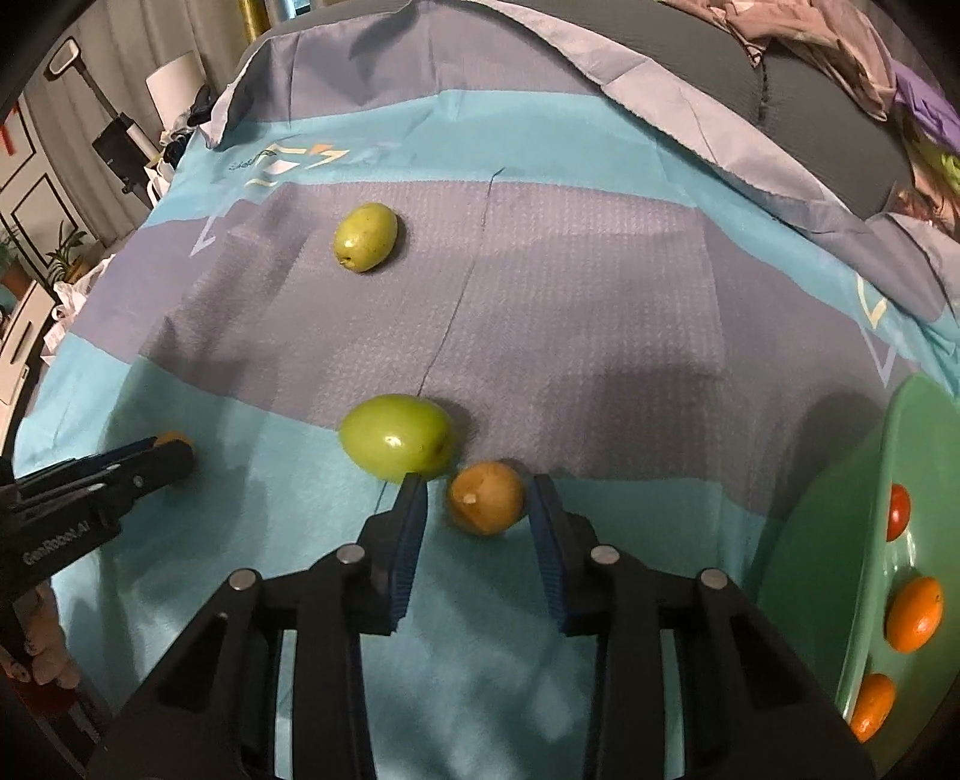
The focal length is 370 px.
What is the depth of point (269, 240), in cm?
20.3
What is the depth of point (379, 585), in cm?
7.2
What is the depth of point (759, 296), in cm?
15.7
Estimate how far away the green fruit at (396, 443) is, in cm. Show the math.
Physical span: about 3.2 cm
Endpoints: (396, 394), (396, 482)
Span in pixels = 482 - 394 = 88 px
Distance from the camera = focal length * physical span / span in pixels = 370 * 3.2 / 88 = 13.5 cm
